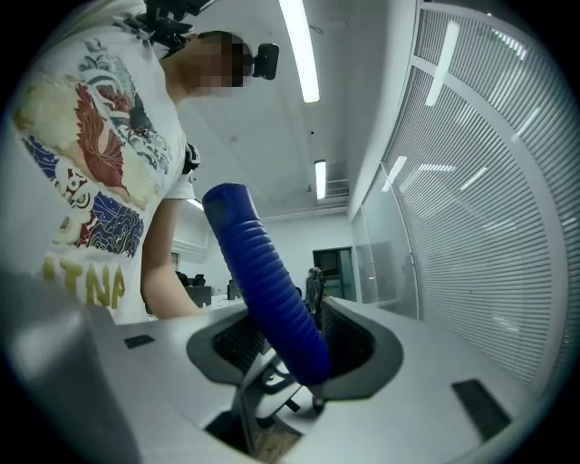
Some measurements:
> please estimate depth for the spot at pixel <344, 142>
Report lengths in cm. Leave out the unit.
245.6
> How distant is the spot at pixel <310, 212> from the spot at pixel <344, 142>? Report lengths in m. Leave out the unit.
2.287
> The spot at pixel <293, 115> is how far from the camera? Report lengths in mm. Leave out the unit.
1939
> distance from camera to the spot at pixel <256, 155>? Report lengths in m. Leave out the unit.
2.655
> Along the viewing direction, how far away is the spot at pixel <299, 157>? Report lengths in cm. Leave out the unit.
277.9
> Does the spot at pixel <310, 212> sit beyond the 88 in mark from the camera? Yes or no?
yes
